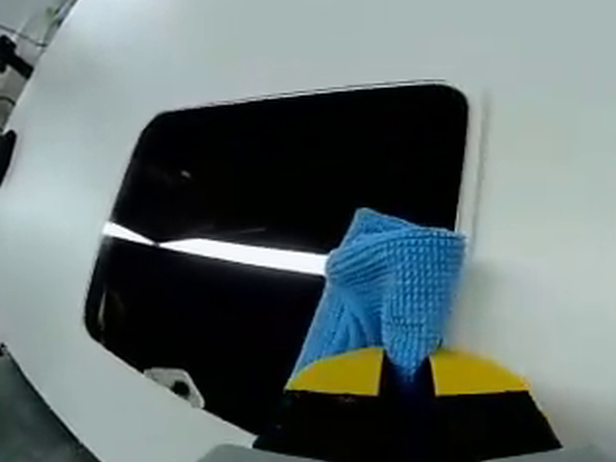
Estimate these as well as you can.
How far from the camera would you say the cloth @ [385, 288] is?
4.2 inches
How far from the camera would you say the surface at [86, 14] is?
23.4 inches
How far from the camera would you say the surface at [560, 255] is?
4.6 inches
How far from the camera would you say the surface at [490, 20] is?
6.3 inches
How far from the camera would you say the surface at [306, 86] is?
8.0 inches
